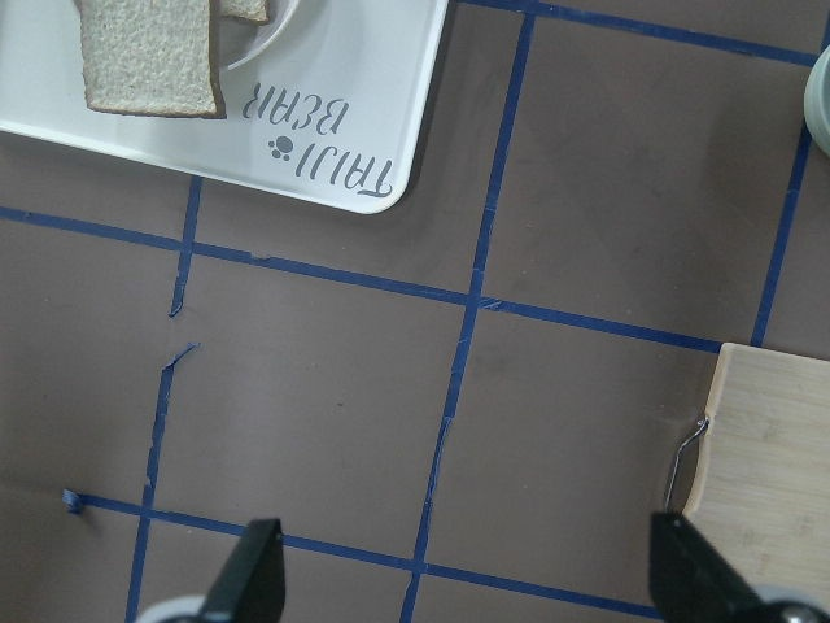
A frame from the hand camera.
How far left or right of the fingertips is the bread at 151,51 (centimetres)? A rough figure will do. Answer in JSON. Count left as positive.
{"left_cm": 20}
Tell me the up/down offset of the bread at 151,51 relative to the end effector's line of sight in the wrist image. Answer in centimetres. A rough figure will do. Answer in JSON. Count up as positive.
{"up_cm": 22}
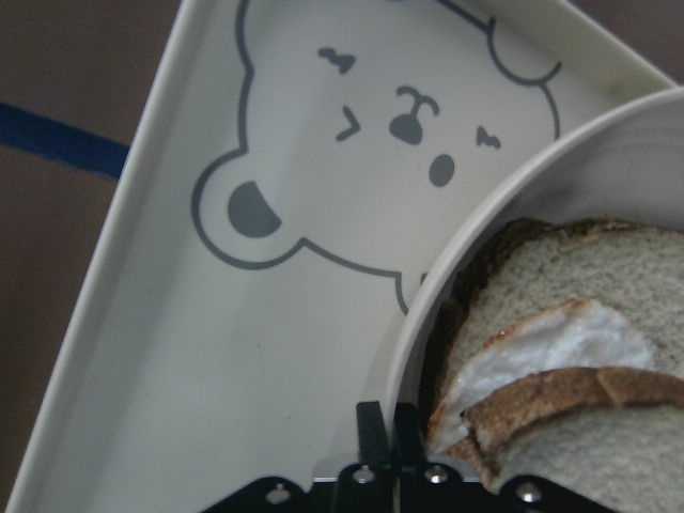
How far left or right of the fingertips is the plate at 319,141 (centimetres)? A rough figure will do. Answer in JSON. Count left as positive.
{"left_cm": 2}
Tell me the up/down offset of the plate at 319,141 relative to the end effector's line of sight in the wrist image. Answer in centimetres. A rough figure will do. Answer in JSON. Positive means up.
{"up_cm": 10}
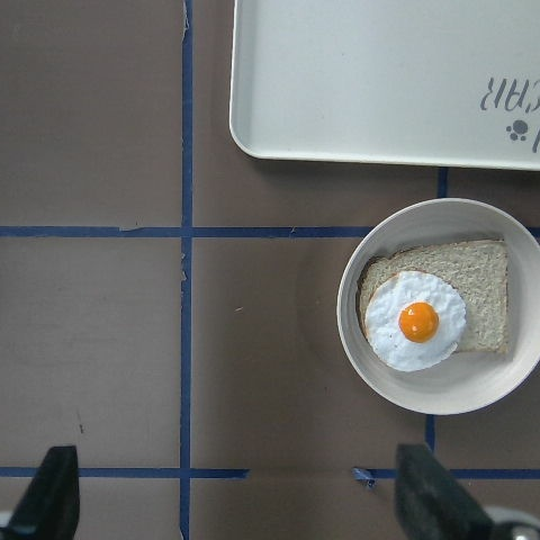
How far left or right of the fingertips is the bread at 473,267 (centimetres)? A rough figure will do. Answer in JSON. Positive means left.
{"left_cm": -25}
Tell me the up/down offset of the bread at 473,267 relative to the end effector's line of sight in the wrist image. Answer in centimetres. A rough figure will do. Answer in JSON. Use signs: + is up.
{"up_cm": 3}
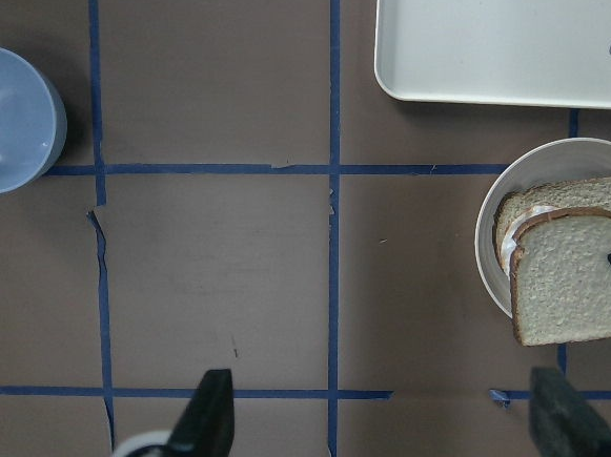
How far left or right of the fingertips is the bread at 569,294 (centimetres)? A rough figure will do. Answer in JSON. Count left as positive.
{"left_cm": -20}
